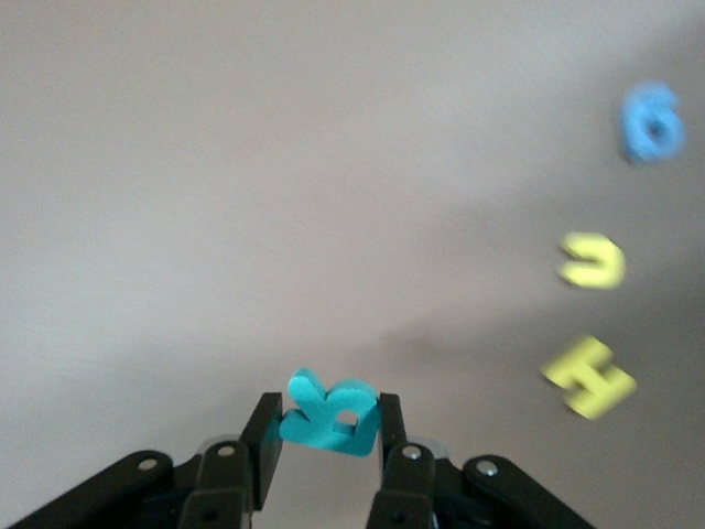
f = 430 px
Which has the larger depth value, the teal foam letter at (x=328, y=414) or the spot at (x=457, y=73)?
The spot at (x=457, y=73).
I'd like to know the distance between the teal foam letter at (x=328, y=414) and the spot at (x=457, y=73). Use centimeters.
About 18.0 centimeters.
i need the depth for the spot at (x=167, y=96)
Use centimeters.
About 22.8 centimeters.
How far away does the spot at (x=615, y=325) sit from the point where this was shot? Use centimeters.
About 22.3 centimeters.
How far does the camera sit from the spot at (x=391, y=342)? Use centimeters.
About 22.8 centimeters.
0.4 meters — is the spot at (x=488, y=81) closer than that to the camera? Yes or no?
Yes.
